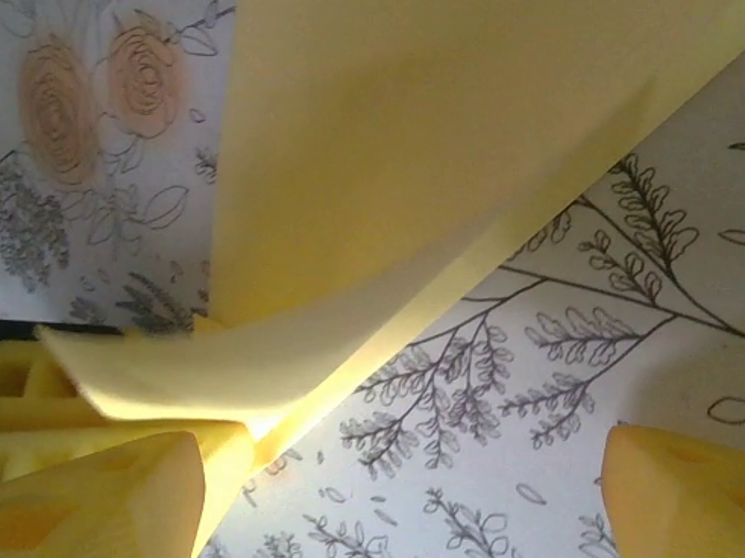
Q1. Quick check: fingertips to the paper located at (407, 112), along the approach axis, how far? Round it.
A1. about 3 cm

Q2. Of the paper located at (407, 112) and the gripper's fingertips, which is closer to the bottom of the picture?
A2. the gripper's fingertips

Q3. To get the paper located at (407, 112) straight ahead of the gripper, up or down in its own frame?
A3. up

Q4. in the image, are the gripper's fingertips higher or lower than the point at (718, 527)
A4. higher

